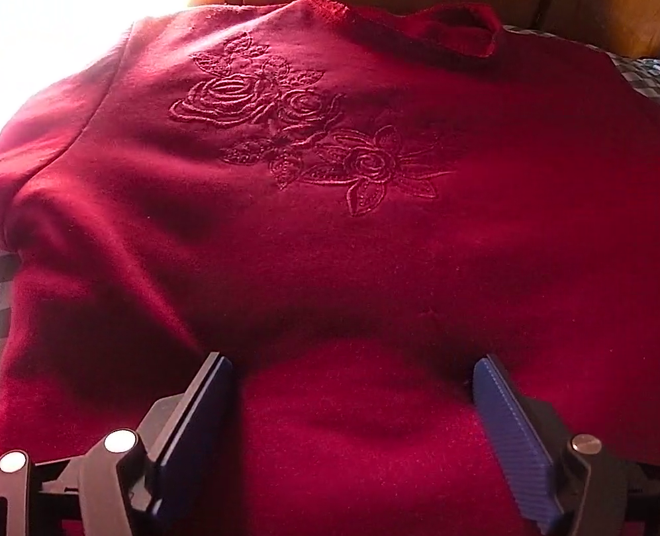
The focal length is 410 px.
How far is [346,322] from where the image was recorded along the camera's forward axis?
11.7 centimetres

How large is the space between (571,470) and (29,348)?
0.145 metres

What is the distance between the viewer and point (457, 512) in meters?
0.083

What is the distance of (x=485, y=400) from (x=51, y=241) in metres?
0.143

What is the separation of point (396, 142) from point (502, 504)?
137mm

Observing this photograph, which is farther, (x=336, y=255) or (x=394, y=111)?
(x=394, y=111)

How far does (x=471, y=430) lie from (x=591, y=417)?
3.9 cm

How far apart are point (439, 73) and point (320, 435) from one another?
18.3 cm

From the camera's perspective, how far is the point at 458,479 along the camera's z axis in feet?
0.292

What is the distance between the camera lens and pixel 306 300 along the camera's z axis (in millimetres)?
118

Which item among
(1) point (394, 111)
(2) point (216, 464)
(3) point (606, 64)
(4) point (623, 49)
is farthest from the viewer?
(4) point (623, 49)

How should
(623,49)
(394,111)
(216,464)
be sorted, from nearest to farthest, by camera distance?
(216,464)
(394,111)
(623,49)

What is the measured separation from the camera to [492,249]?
0.434ft

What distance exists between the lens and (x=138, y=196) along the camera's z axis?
13.1 cm

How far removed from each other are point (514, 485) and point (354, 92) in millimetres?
166

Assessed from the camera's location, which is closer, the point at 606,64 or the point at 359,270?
the point at 359,270

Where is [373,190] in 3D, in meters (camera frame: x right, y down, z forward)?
(0.016, -0.028, 0.145)

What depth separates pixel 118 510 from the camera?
2.03 inches

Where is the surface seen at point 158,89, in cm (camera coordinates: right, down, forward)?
(-8.0, -8.2, 16.3)

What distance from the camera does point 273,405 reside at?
0.103 m

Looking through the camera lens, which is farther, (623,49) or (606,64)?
(623,49)

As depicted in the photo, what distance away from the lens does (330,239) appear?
13.1cm

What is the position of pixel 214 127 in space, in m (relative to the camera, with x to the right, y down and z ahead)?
(-0.048, -0.057, 0.155)
